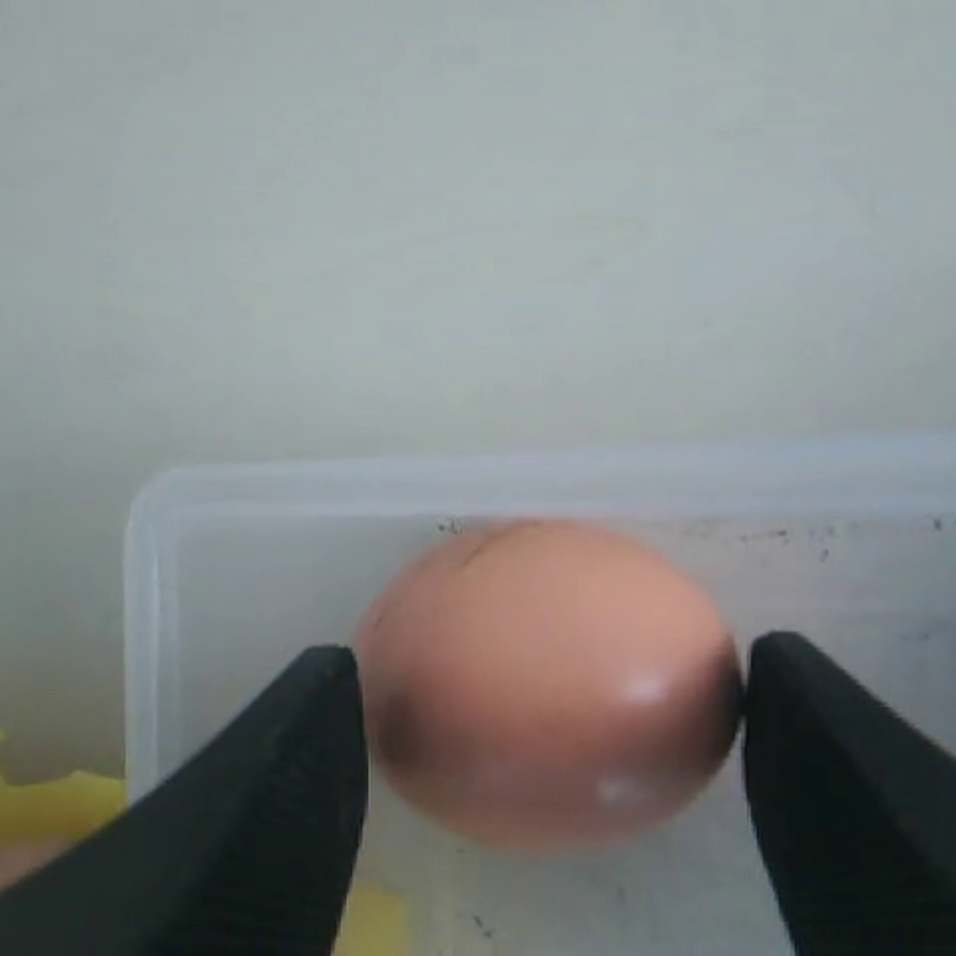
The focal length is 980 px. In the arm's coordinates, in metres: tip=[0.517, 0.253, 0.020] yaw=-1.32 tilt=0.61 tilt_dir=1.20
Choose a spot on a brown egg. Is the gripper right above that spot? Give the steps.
Brown egg: pixel (552, 676)
Spot straight below the gripper: (551, 714)
Offset right in the image ≈ 0.004 m
Offset up in the image ≈ 0.006 m
Image right, in the arm's axes = (cos(yaw), sin(yaw)) = (cos(-1.32), sin(-1.32)) = (0.248, -0.969)
Image up, in the arm's axes = (-sin(yaw), cos(yaw)) = (0.969, 0.248)
Move = offset right * image right + offset up * image up = 0.004 * (0.248, -0.969) + 0.006 * (0.969, 0.248) = (0.007, -0.002) m
Target = tip + move = (0.517, 0.253) + (0.007, -0.002) = (0.524, 0.251) m
Length of the move = sqrt(0.007^2 + (-0.002)^2) = 0.007 m
Lined up (within 0.02 m)? 0.007 < 0.02, so yes
